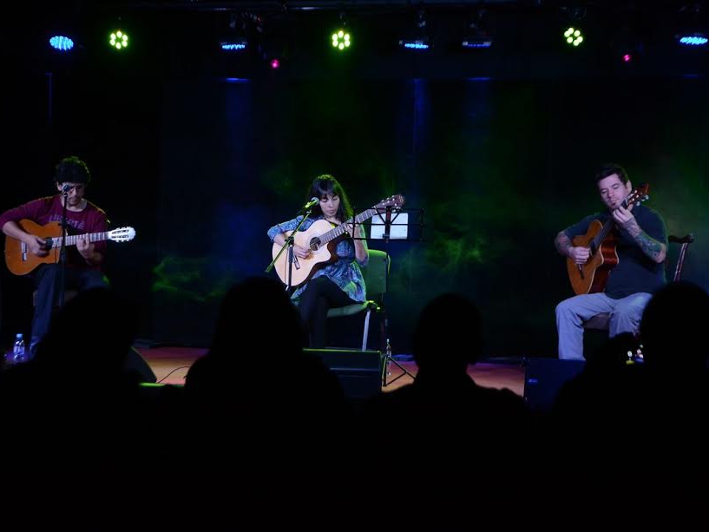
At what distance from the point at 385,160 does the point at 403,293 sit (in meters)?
1.36

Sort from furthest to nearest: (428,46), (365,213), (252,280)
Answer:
1. (428,46)
2. (365,213)
3. (252,280)

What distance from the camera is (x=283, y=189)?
7.27 meters

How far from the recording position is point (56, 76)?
709cm

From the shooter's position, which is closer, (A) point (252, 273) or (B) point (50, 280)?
(B) point (50, 280)

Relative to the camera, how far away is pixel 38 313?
544cm

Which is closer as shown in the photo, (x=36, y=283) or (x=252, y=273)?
(x=36, y=283)

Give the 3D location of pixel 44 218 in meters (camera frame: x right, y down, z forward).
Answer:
(-2.57, -0.40, 5.78)

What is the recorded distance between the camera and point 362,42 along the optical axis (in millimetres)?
7064

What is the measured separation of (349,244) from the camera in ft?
18.3

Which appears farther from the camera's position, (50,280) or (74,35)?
(74,35)

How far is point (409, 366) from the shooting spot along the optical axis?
6.66 metres

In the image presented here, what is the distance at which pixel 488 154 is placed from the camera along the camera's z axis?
274 inches

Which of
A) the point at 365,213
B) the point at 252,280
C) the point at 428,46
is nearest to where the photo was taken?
the point at 252,280

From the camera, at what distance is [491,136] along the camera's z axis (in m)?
6.97

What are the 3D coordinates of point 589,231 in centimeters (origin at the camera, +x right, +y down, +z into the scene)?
(176, -26, 528)

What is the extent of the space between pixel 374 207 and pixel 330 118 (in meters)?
2.52

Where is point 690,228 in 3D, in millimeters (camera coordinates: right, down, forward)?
(3196, -355, 6718)

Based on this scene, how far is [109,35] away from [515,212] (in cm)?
444

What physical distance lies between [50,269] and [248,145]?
2.60 metres

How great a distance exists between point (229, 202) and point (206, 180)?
0.35 meters

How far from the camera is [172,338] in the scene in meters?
7.49

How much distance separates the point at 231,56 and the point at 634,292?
4.67 meters
